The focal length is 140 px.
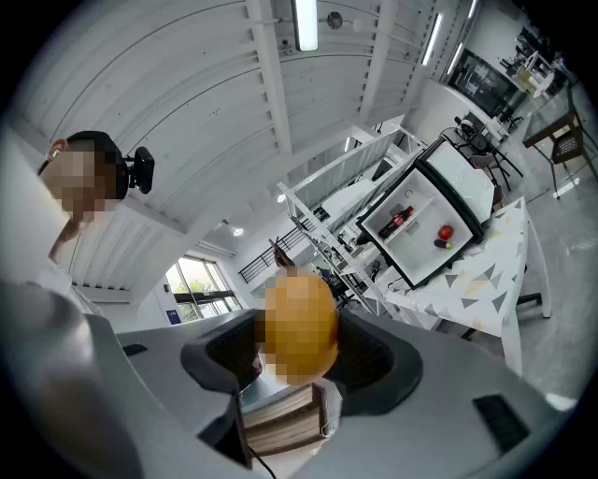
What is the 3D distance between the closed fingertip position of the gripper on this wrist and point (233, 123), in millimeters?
1826

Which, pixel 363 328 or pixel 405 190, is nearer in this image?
pixel 363 328

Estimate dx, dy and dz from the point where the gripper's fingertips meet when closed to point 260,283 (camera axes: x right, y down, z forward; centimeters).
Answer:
(-190.0, 205.3, 644.3)

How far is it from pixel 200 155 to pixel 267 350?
184.0 cm

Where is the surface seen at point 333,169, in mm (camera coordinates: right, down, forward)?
(335, -697, 1308)

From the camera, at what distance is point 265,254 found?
6875mm

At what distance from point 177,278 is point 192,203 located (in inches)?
130.68

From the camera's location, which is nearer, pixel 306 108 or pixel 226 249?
pixel 306 108

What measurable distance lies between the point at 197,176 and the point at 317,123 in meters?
1.93

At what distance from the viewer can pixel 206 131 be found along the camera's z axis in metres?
1.06

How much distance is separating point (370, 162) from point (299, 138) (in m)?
1.15

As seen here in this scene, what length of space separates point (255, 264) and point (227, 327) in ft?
23.44

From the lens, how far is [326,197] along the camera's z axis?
1.80 meters

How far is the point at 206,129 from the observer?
104.9cm

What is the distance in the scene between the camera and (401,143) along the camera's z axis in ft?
11.26

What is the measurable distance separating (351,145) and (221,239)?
20.650 feet

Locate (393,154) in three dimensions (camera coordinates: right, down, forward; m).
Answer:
(1.506, -1.355, 1.813)

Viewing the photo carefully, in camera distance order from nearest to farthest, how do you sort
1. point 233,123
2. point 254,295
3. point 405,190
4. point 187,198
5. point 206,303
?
point 405,190, point 233,123, point 187,198, point 206,303, point 254,295

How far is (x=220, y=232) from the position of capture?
17.373 ft

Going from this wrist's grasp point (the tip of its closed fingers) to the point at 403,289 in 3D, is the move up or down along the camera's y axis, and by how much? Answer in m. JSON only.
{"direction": "down", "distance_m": 0.235}

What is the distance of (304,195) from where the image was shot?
135.7 centimetres

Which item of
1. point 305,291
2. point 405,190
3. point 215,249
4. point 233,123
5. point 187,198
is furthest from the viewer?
point 215,249

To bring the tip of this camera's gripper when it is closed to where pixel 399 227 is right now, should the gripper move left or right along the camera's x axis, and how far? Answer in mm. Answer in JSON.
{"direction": "right", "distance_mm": 544}

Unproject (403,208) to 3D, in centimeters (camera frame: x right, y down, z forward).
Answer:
(60.2, -18.3, 70.5)

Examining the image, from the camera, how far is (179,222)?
1.63 meters

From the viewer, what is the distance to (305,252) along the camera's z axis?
6.68 m

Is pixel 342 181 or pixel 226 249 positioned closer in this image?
pixel 342 181
